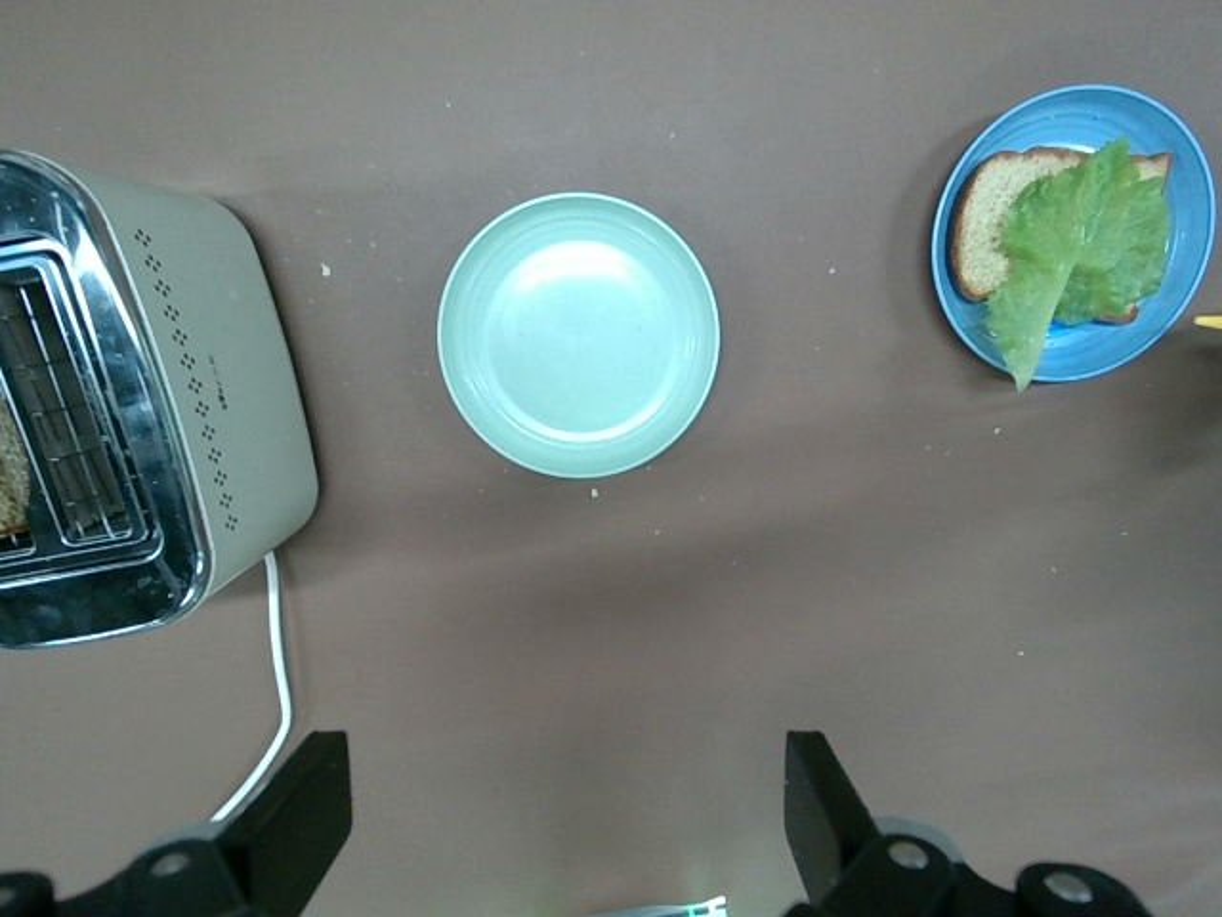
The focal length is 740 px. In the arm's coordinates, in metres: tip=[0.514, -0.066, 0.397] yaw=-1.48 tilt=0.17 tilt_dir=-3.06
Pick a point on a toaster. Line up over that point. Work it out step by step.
Toaster: at (159, 472)
Spot straight below the gripper: (603, 415)
Gap right in the image ≈ -0.225 m
Gap up in the image ≈ 0.007 m (measured parallel to the ground, though from here the point appears below the landing spot)
Image right, in the arm's axes = (cos(yaw), sin(yaw)) = (cos(-1.48), sin(-1.48)) = (0.091, -0.996)
Image up, in the arm's axes = (-sin(yaw), cos(yaw)) = (0.996, 0.091)
Move = gap right × image right + gap up × image up = -0.225 × (0.091, -0.996) + 0.007 × (0.996, 0.091) = (-0.014, 0.225) m
New position = tip + move = (0.514, -0.066) + (-0.014, 0.225) = (0.500, 0.159) m
Length of the move = √((-0.014)² + 0.225²) = 0.225 m
Lined up before the move (within 0.02 m)? 0.225 ≥ 0.02, so no
